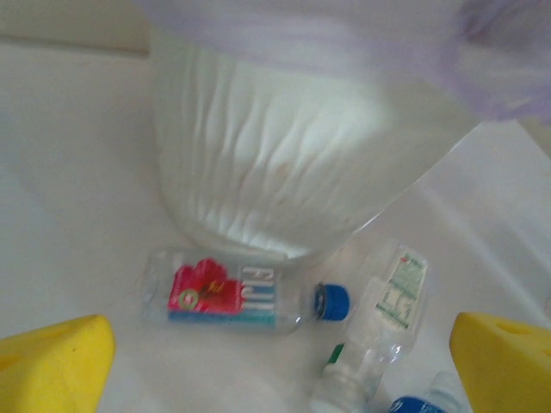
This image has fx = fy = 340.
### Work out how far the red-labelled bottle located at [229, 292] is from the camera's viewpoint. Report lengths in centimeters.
Roughly 24.2 cm

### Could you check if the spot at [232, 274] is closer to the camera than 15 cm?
No

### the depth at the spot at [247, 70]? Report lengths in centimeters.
Roughly 14.2 cm

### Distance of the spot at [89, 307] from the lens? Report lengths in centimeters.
Roughly 25.7 cm

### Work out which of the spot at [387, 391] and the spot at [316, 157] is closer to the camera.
The spot at [316, 157]

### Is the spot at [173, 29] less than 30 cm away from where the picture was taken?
Yes

